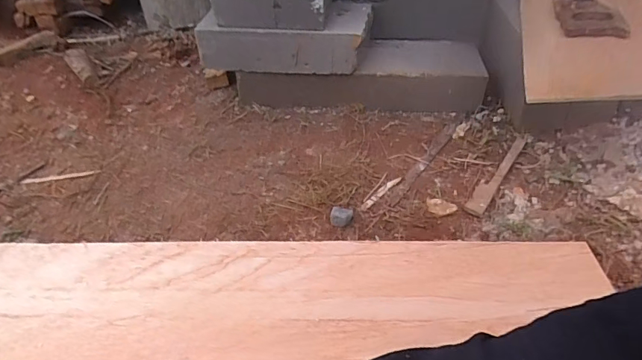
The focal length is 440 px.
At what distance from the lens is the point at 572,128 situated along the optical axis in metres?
0.956

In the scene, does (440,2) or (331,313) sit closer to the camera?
(331,313)

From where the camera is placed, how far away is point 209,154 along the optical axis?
0.965 meters

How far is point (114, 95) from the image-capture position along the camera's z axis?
3.742 feet

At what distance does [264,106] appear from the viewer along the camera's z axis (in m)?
1.069

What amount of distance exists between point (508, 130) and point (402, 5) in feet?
1.314

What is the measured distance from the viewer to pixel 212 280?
0.463 m

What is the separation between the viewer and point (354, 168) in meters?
0.913

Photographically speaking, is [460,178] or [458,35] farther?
[458,35]

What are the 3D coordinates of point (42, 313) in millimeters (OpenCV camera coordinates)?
(-274, 131, 433)

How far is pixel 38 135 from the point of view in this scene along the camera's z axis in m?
1.022

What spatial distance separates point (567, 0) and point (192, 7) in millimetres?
1069

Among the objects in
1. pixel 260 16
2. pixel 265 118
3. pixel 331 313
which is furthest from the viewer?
pixel 265 118

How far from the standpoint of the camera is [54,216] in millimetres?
831

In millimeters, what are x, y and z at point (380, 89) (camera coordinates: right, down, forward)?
(137, -211, 1023)

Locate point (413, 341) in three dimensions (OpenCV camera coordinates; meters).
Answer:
(0.087, 0.154, 0.418)

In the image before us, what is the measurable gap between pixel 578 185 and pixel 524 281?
0.485 meters

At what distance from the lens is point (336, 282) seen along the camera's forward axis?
464 millimetres

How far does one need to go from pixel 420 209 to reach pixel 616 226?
332 millimetres

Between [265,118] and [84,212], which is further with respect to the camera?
[265,118]

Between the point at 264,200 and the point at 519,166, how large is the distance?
0.521 metres

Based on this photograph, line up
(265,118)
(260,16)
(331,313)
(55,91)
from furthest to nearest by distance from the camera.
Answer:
(55,91) → (265,118) → (260,16) → (331,313)

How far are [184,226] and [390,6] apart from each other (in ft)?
2.379
